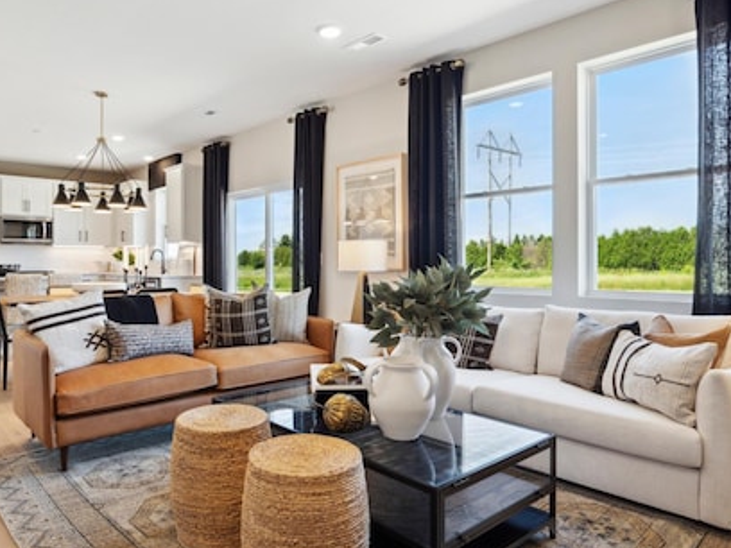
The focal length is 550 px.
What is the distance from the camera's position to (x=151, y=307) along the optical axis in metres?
3.75

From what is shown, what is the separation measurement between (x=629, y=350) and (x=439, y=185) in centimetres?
190

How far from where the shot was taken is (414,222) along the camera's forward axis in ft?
14.6

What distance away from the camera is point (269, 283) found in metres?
6.43

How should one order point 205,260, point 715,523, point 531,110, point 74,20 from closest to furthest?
point 715,523 < point 74,20 < point 531,110 < point 205,260

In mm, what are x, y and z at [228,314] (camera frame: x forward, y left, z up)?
(3987, 1030, -298)

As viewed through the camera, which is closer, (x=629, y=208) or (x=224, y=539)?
(x=224, y=539)

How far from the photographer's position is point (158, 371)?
3171 millimetres

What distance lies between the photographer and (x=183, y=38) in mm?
3727

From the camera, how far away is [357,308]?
4624 mm

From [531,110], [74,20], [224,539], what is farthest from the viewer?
[531,110]

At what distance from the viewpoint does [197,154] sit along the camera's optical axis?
23.6 feet

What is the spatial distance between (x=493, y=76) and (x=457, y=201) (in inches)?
37.4

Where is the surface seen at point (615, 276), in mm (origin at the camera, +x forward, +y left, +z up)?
(3674, -1572, -11)

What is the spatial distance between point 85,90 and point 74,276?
11.9ft

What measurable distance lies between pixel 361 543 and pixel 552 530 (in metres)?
0.98

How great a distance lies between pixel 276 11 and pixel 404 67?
142 cm

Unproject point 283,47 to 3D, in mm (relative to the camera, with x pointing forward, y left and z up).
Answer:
(3984, 618, 1698)

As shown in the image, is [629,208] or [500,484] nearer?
[500,484]

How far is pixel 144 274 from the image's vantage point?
26.2 ft

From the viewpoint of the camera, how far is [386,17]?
3.56m

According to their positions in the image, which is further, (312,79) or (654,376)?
(312,79)

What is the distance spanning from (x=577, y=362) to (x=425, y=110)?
2.30 meters
